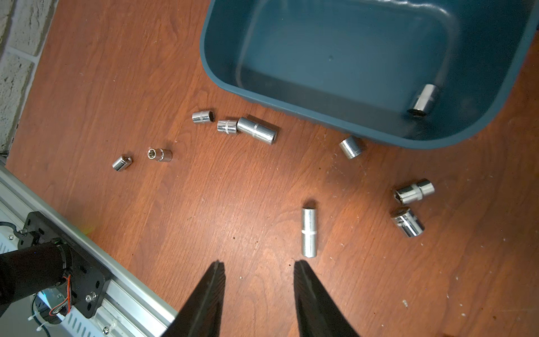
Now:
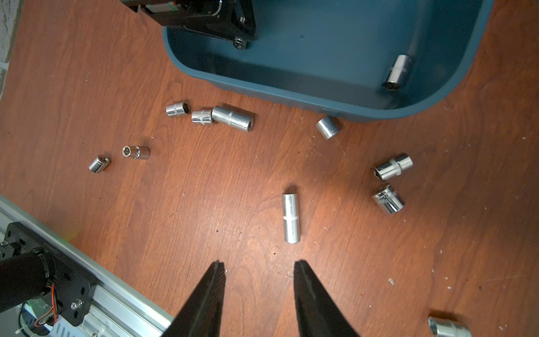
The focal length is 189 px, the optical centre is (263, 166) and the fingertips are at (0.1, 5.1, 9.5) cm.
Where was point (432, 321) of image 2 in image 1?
out of view
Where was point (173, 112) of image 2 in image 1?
[199, 119]
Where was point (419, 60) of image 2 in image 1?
[447, 91]
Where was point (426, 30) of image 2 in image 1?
[454, 62]
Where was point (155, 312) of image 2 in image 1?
[167, 312]
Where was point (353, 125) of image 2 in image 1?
[376, 146]
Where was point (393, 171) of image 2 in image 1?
[414, 196]
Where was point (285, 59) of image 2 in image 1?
[312, 78]
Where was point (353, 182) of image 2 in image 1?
[373, 202]
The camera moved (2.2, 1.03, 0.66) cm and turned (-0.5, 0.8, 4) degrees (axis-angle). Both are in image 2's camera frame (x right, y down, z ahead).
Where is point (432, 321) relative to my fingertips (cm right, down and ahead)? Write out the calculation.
Match in image 1: out of view, so can't triangulate
Depth ≈ 17.3 cm
Right of the camera ≈ 15.6 cm
Down from the camera ≈ 13.2 cm
From the fingertips = (right, down, depth) - fingertips = (15.6, 13.2, 17.3) - (0.1, 5.1, 9.5) = (15.5, 8.1, 7.8) cm
Between the fingers? no
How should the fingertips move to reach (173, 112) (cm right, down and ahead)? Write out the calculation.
Match in image 1: (199, 119)
Lens distortion: small
Corrected for the turn = (199, 119) rotated by (0.5, -0.8, -4) degrees = (193, 122)
Shift in x = 193 - 173 = 20 px
Pixels from centre = 193 - 263 = -70 px
Depth = (focal length × move right - pixels from centre × move ahead) / shift = (189 × 2.2 - (-70) × 0.66) / 20 = (415.8 - (-46.2)) / 20 = 462 / 20 = 23.1 cm
Right of the camera ≈ -10.9 cm
Down from the camera ≈ -6.2 cm
From the fingertips = (right, down, depth) - fingertips = (-10.9, -6.2, 23.1) - (0.1, 5.1, 9.5) = (-11.0, -11.3, 13.6) cm
Between the fingers? no
